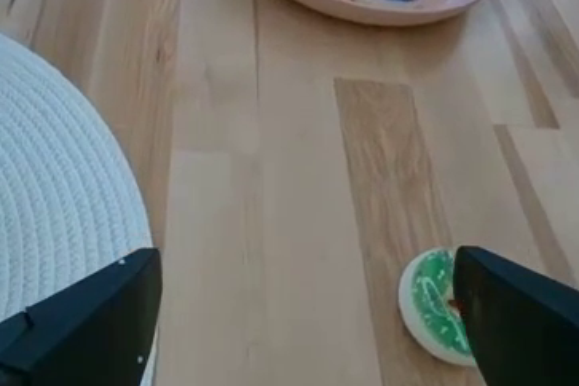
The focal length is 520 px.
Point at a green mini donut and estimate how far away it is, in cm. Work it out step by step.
Location: (434, 303)
Opposite edges: (421, 254), (442, 359)
Size in pixels = sqrt((442 - 421)^2 + (359 - 254)^2) = 107 px
Real size: about 4.1 cm
Distance from the camera = focal length * real size / size in pixels = 520 * 4.1 / 107 = 19.9 cm
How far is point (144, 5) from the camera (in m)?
0.30
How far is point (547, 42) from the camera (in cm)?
34.0
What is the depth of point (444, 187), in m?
0.26
